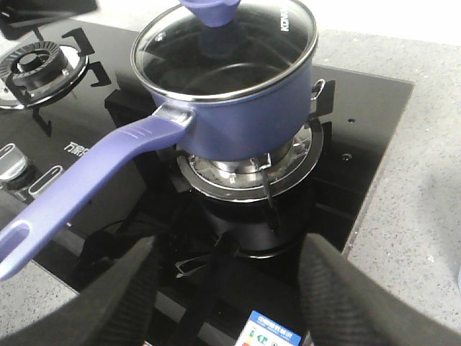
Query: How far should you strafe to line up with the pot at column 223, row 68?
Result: Maybe 0.6cm to the left.
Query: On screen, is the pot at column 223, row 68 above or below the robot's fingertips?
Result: In the photo, the pot at column 223, row 68 is above the robot's fingertips.
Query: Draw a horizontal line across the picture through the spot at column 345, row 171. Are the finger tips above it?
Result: No.
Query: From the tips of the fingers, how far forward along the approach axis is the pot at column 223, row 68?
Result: Looks like 20.4cm.
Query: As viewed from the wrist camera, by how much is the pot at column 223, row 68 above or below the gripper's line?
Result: Target offset 4.3cm up.
